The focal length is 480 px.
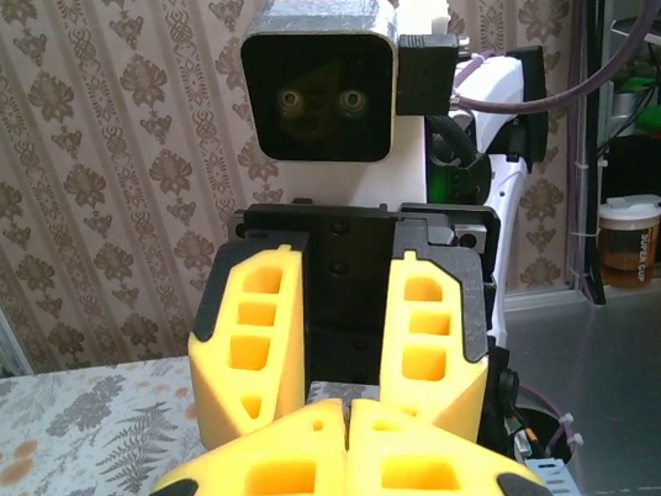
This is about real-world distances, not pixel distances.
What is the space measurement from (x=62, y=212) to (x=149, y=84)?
26.2 cm

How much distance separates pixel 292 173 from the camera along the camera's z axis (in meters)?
0.168

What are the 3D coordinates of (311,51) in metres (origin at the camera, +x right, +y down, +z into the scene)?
(-0.005, -0.051, 0.124)

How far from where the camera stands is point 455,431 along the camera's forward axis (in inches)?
4.36

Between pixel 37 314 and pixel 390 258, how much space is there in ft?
2.917

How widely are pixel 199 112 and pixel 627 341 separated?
687mm

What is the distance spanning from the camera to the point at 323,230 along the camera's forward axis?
15.9 centimetres

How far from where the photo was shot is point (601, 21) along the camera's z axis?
1.993 feet

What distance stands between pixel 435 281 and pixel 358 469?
76mm

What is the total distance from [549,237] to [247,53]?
743mm

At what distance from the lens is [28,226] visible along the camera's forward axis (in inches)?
30.92

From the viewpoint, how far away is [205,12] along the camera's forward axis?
645mm

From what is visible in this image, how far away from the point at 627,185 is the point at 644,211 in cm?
6.1

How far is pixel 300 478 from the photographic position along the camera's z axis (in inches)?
2.88

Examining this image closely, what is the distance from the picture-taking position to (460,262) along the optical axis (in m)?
0.140

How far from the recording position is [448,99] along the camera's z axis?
13.9 cm

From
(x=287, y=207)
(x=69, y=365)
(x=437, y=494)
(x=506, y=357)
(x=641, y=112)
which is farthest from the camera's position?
(x=69, y=365)

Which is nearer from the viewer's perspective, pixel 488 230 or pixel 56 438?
pixel 488 230

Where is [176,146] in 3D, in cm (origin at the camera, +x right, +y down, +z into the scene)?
(-23.1, -15.3, 72.4)

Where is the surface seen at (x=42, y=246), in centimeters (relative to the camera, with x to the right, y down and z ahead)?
(-47.9, -0.3, 80.0)

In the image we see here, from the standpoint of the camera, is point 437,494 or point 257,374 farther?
point 257,374

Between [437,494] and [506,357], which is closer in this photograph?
[437,494]

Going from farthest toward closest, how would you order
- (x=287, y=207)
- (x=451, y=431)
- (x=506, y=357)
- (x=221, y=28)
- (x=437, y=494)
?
(x=221, y=28)
(x=506, y=357)
(x=287, y=207)
(x=451, y=431)
(x=437, y=494)
